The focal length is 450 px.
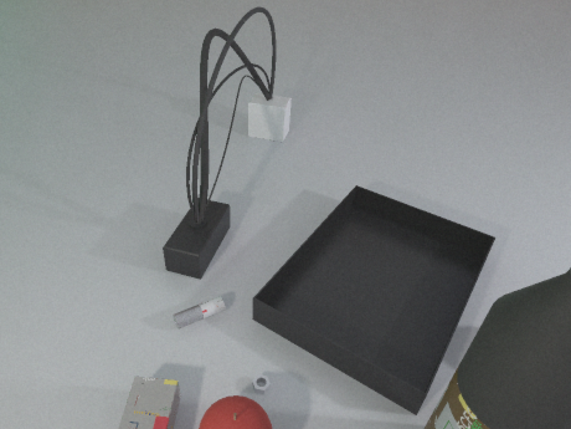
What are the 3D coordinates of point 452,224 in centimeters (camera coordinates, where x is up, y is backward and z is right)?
(-1.6, -74.7, 26.5)

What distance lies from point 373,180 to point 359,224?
14.6 cm

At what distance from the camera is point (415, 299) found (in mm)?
668

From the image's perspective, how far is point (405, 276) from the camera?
70.2 cm

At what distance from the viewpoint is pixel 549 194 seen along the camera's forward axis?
2.952 ft

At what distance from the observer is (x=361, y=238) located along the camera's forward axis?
764 mm

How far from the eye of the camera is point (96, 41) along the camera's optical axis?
145.2 cm

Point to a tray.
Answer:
(377,292)

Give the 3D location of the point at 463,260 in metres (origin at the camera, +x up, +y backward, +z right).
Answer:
(-0.073, -0.738, 0.280)

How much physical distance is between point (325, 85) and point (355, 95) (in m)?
0.09

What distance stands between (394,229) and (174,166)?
446 mm

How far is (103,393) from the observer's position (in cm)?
51.9

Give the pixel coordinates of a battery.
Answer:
[199,312]

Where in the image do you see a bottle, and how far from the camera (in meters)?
(526, 382), 0.323 meters

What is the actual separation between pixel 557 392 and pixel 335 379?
286mm

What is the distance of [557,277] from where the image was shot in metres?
0.32

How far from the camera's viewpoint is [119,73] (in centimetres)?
125.4
